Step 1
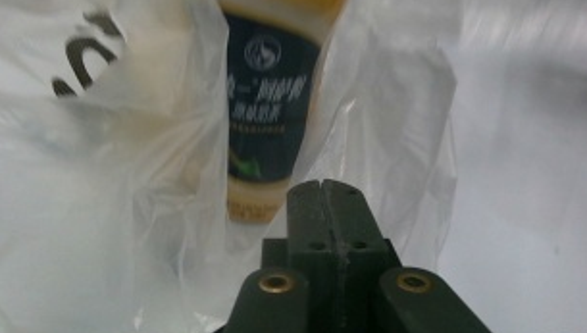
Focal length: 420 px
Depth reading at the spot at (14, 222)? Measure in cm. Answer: 20.1
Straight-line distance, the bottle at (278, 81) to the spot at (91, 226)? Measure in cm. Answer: 12.2
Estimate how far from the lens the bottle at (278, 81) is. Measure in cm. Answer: 15.6
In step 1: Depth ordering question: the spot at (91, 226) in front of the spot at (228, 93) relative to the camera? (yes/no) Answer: no
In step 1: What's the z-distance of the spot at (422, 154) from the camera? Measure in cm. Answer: 26.1
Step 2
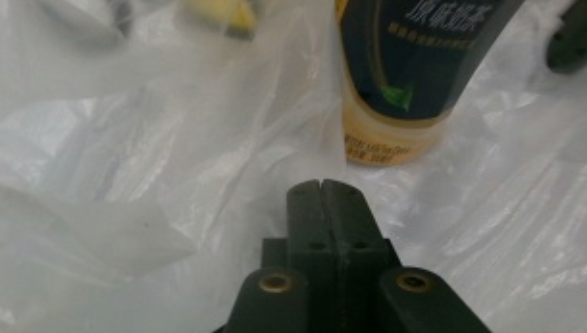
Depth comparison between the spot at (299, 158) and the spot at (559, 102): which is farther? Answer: spot at (559, 102)
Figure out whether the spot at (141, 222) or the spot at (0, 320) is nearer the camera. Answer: spot at (0, 320)
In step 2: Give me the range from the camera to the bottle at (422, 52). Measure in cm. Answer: 12.0
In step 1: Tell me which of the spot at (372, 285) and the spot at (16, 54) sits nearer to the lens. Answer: spot at (372, 285)
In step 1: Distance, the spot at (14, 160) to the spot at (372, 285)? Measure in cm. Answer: 22.2
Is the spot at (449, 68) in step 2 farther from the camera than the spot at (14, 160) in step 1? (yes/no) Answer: no
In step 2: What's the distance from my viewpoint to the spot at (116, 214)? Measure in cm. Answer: 12.6
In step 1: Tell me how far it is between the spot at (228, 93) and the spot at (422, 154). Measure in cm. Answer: 14.4
